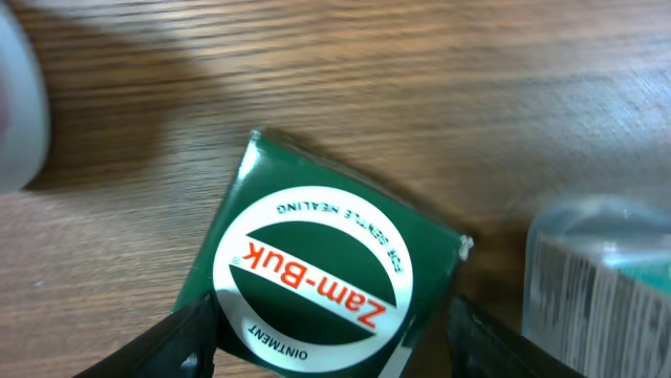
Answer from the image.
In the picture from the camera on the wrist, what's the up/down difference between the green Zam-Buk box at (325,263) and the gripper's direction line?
up: 0.015 metres

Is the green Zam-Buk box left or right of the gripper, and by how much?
left: 0.002 metres

